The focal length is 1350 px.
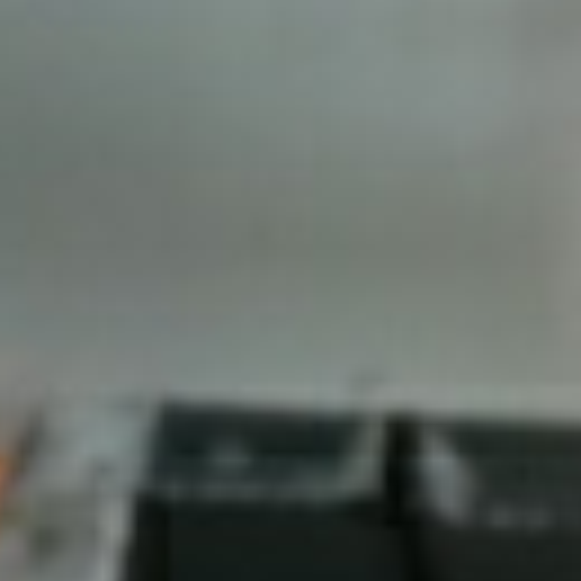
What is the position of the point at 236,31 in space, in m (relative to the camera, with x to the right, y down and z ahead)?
(-0.007, -0.034, 0.178)

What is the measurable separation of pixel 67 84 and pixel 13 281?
3.1cm

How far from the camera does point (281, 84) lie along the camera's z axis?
0.181 meters

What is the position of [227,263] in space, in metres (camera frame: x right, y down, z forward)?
(-0.009, -0.004, 0.192)

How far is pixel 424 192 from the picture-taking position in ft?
0.609

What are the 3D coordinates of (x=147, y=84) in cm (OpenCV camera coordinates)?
(-1.9, -2.7, 18.2)

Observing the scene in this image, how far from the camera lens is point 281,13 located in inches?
6.96

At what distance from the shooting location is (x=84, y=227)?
0.625 feet

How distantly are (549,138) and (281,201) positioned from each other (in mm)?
37

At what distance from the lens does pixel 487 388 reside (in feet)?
0.649

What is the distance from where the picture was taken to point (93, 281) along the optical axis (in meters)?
0.194

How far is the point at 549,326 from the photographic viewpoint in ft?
0.634

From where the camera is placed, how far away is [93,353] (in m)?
0.199

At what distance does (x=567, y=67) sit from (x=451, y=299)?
0.119 ft

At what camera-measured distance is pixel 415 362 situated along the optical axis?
19.7 centimetres

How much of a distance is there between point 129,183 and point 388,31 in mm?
41
